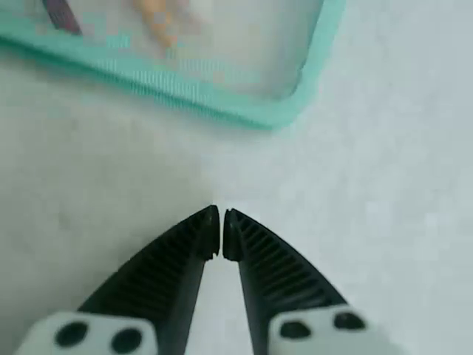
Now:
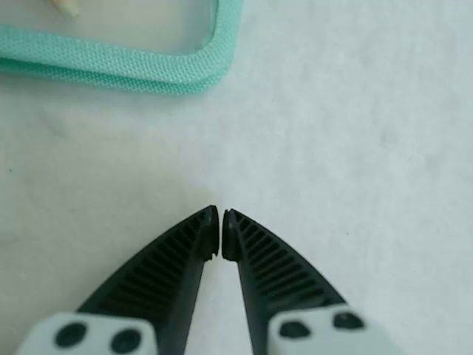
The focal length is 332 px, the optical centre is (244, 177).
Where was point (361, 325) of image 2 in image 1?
on the gripper
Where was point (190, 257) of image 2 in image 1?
on the gripper
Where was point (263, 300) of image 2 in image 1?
on the gripper
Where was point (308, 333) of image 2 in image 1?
on the gripper
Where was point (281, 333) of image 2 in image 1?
on the gripper
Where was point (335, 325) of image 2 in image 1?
on the gripper
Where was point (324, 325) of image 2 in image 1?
on the gripper
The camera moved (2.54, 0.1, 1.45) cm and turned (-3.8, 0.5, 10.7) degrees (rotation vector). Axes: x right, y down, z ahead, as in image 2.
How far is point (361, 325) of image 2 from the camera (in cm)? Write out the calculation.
Same point in image 1: it moves with the camera, so can't triangulate
Depth by eye ≈ 7.7 cm
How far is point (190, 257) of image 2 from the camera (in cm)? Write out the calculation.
Same point in image 1: it moves with the camera, so can't triangulate
Depth by eye ≈ 10.5 cm
